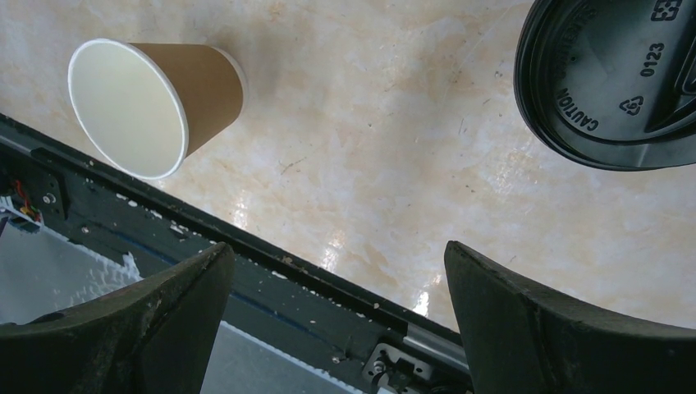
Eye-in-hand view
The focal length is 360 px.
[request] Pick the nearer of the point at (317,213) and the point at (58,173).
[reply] The point at (317,213).
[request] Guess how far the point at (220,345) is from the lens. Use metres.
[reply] About 0.468 meters.
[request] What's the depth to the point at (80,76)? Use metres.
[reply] About 0.217 meters.
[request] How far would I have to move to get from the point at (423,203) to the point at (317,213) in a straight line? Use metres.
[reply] About 0.098 meters.
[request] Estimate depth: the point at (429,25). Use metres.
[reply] About 0.224 meters.
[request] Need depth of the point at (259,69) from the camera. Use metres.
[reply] About 0.276 meters.
